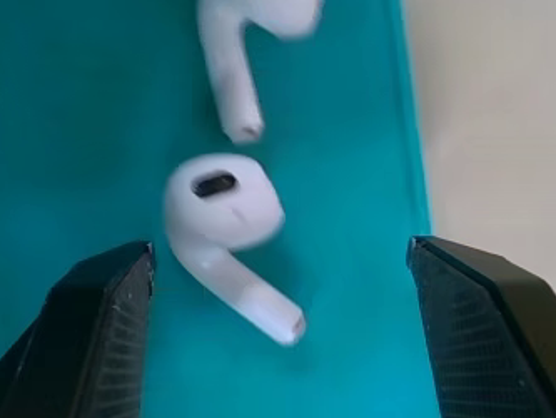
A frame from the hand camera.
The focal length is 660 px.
more distant: pixel (456, 101) or pixel (439, 313) ... pixel (456, 101)
more distant: pixel (438, 116) or pixel (127, 345) ... pixel (438, 116)
more distant: pixel (276, 211) or pixel (551, 378) ... pixel (276, 211)
Euclidean pixel (456, 101)–pixel (438, 116) (mm) ... 5
